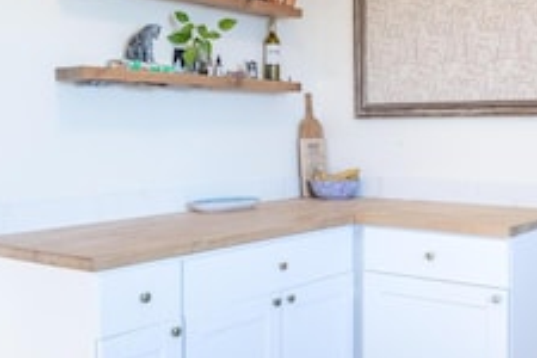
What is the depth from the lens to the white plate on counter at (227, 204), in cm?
294.4
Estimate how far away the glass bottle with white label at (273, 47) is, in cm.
335.1
